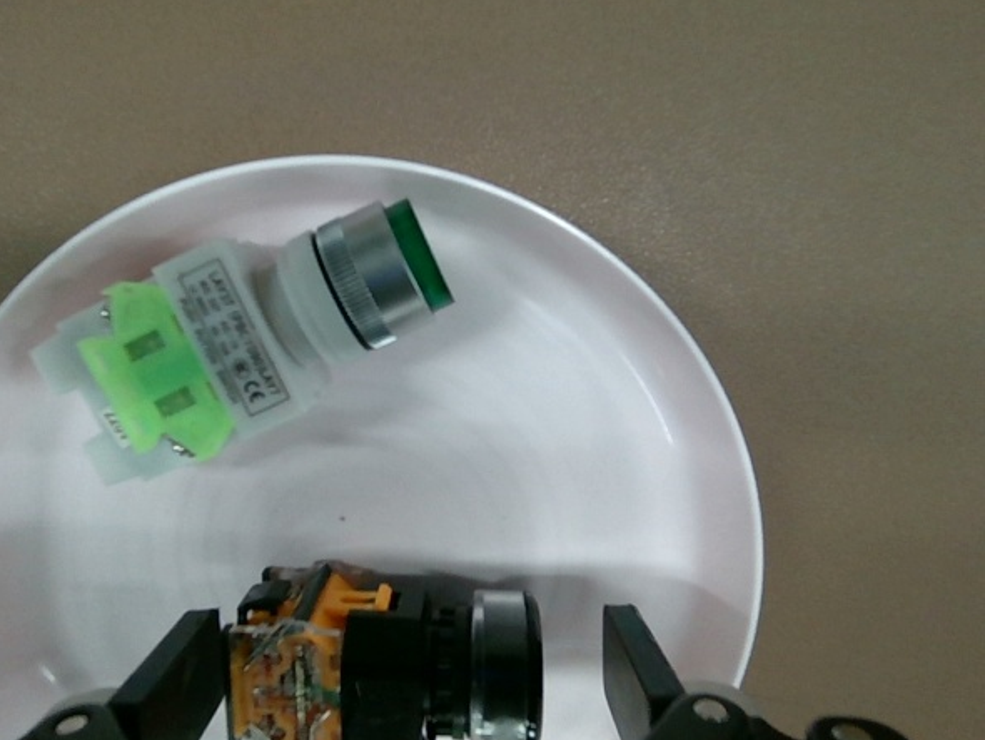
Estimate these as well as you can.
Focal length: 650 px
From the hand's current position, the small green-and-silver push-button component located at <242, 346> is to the left.
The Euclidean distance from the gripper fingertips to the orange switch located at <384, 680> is 0.03 meters.
